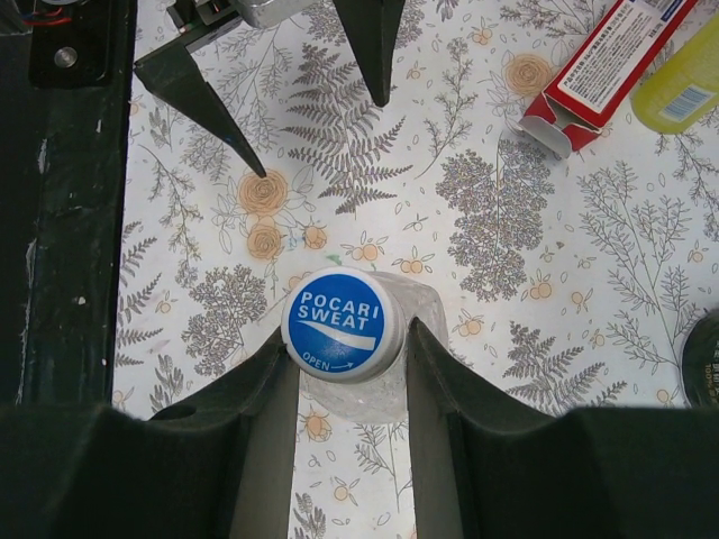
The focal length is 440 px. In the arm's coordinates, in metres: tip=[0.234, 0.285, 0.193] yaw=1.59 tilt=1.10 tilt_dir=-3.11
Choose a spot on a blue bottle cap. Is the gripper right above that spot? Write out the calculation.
Blue bottle cap: pixel (343, 323)
Spot straight below the gripper: (355, 331)
Error right in the picture ≈ -0.002 m
Error up in the picture ≈ -0.002 m
Picture right, in the arm's axes = (cos(yaw), sin(yaw)) = (cos(1.59), sin(1.59)) = (-0.019, 1.000)
Picture up, in the arm's axes = (-sin(yaw), cos(yaw)) = (-1.000, -0.019)
Move = error right * picture right + error up * picture up = -0.002 * (-0.019, 1.000) + (-0.002) * (-1.000, -0.019) = (0.002, -0.002) m
Goal = tip + move = (0.234, 0.285) + (0.002, -0.002) = (0.236, 0.283) m
Distance to move = sqrt(0.002^2 + (-0.002)^2) = 0.003 m
Lined up (within 0.02 m)? 0.003 < 0.02, so yes
